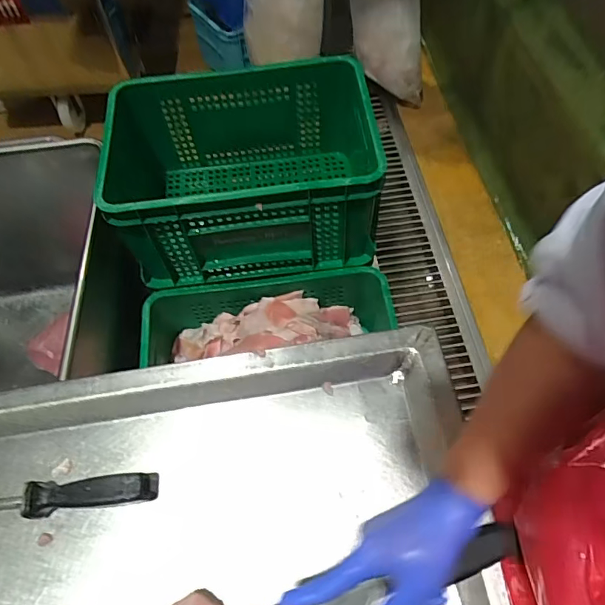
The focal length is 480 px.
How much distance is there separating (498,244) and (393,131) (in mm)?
625

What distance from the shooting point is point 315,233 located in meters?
0.956

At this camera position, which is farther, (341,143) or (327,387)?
(341,143)

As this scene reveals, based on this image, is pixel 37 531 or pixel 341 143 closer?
pixel 37 531

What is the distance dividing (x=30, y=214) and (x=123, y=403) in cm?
88.0

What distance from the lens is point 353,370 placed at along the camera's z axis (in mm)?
554

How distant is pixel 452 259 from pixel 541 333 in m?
1.362

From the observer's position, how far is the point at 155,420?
54.7cm

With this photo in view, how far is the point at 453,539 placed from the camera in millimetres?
396

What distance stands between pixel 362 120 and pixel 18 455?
2.575 ft

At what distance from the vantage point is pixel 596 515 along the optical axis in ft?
1.018

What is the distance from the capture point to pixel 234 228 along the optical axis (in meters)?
0.910

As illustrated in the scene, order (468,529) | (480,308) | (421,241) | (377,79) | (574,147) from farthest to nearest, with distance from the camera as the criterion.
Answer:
1. (377,79)
2. (421,241)
3. (480,308)
4. (574,147)
5. (468,529)

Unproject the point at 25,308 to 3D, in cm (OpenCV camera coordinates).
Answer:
(-79.2, 1.8, 138.6)

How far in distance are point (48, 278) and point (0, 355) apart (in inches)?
9.67

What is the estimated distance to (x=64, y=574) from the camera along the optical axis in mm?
485

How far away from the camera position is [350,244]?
1.019 meters

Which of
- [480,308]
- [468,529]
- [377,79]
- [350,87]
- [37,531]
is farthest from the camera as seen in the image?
[377,79]

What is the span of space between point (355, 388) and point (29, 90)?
179.5 centimetres

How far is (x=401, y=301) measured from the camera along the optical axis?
5.255ft

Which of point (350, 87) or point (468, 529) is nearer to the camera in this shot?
point (468, 529)

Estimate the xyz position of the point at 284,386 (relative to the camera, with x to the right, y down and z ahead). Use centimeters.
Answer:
(-2.1, 9.6, 55.3)

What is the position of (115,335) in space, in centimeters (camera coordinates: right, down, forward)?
(-37.8, 6.6, 97.8)
